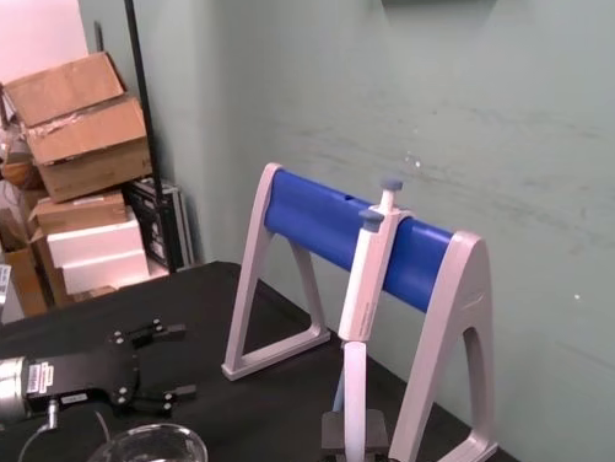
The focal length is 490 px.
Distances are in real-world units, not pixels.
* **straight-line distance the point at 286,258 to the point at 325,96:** 19.3 inches.
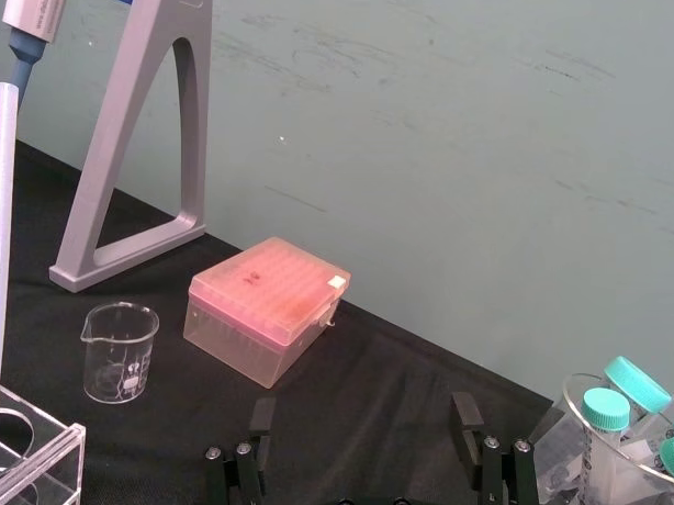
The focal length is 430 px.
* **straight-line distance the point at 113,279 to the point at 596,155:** 22.9 inches.
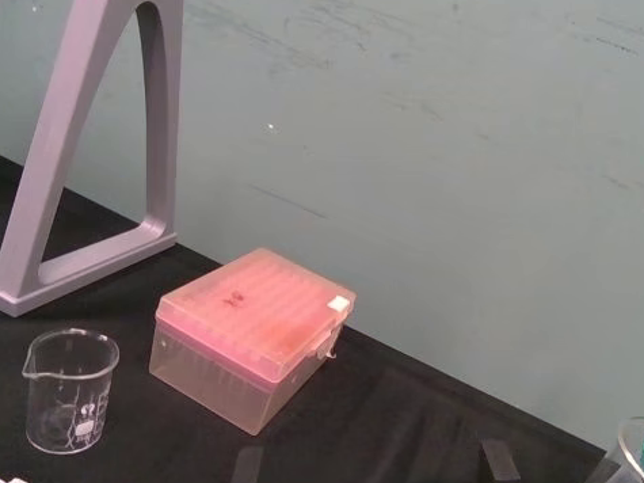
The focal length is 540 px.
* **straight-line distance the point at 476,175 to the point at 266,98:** 11.1 inches.
